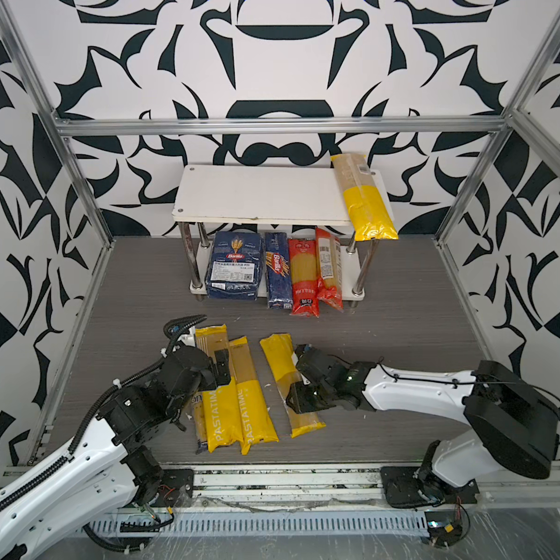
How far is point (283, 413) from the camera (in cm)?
85.7
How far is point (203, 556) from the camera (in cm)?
67.7
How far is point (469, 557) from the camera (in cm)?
67.9
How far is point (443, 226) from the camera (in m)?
1.23
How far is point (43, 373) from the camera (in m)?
0.93
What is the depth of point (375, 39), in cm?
81.0
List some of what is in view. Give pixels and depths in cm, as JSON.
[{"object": "dark blue Barilla pasta bag", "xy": [234, 257], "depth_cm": 99.6}, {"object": "red spaghetti bag", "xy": [304, 275], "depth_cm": 101.6}, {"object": "yellow Pastatime bag barcode", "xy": [368, 212], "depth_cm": 77.2}, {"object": "red spaghetti bag labelled", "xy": [328, 250], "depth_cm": 105.3}, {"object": "blue Barilla spaghetti box", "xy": [276, 248], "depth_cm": 106.6}, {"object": "white slotted cable duct", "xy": [169, 523], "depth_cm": 70.9}]
